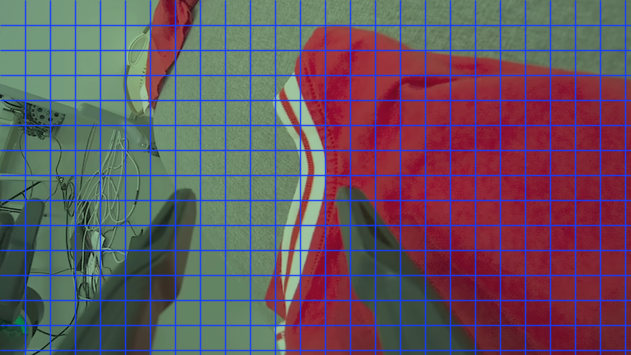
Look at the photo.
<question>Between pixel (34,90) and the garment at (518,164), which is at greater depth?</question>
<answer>pixel (34,90)</answer>
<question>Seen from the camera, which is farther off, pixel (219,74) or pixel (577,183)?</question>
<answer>pixel (219,74)</answer>
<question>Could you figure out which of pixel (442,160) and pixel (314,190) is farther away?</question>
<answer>pixel (314,190)</answer>
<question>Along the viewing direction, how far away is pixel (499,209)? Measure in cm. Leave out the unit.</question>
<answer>12.3</answer>
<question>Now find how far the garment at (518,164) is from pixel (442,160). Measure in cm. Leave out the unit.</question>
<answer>2.1</answer>
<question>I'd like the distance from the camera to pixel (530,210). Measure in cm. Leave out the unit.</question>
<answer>11.9</answer>
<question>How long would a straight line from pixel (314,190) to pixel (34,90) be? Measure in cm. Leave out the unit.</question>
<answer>86.2</answer>
